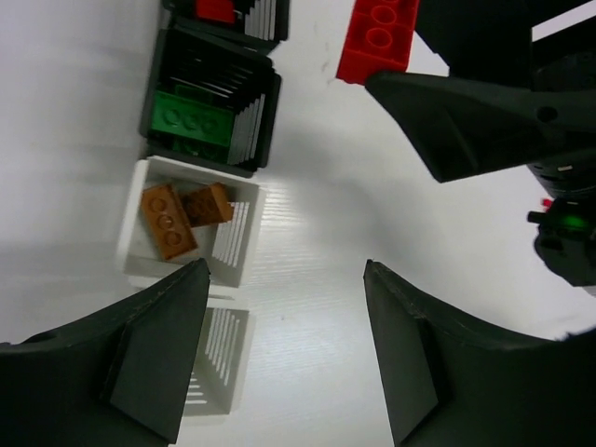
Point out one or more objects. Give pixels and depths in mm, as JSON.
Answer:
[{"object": "white bin", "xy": [128, 237], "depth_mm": 220}, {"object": "end black bin", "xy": [266, 18], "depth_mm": 274}]

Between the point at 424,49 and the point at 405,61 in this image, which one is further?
the point at 424,49

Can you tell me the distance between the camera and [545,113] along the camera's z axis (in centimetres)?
16.6

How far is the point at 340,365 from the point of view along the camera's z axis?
16.39 inches

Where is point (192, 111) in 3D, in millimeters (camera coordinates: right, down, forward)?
(-91, -94, 304)

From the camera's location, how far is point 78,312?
0.980ft

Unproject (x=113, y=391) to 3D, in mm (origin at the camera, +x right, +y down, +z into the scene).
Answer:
(-39, 35, 76)

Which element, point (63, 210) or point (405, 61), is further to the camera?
point (63, 210)

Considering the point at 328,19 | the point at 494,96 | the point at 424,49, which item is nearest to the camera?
the point at 494,96

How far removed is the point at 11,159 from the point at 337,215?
0.296 m

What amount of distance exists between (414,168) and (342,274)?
0.165m

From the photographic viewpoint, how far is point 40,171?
0.932 ft

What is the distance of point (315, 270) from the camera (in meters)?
0.397

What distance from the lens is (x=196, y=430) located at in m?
0.346

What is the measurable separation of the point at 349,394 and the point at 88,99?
0.401 metres

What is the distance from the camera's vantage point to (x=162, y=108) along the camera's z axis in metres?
0.293

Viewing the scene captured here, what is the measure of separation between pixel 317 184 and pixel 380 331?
28.2 cm

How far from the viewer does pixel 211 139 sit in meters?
0.314
